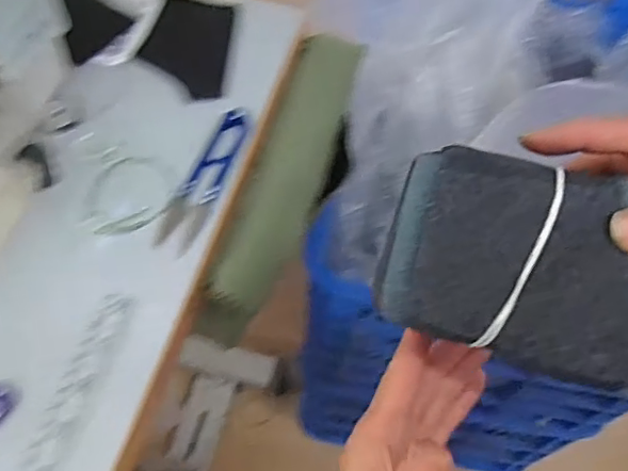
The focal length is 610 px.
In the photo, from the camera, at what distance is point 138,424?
343mm

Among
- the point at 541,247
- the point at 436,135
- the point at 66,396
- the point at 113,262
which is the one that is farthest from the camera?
the point at 436,135

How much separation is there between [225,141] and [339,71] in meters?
0.13

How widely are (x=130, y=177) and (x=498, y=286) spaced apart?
283 mm

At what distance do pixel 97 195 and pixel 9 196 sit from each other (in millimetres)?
57

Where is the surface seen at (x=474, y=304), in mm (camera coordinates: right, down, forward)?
(60, 25, 226)

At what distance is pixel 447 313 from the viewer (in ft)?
0.75

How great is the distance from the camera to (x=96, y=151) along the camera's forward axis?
16.79 inches

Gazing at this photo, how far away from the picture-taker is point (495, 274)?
8.72 inches

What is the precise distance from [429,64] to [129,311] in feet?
1.17

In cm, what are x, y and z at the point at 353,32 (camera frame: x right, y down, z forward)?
(4.6, -23.5, 70.7)

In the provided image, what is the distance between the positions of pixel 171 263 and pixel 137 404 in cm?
9.0

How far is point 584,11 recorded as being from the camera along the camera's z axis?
874mm

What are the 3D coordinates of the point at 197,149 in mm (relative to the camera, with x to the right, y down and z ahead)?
(-83, -61, 434)

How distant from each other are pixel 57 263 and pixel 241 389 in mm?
742

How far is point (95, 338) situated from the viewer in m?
0.36

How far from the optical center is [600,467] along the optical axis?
0.97 metres

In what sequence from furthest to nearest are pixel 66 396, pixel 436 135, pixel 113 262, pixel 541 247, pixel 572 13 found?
pixel 572 13 → pixel 436 135 → pixel 113 262 → pixel 66 396 → pixel 541 247

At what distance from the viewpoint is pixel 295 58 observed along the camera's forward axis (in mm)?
494

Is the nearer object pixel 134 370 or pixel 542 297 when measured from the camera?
pixel 542 297

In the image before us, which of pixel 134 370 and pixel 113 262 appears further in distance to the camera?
pixel 113 262

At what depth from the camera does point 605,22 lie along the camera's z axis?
86.4cm

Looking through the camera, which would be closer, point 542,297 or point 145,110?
point 542,297
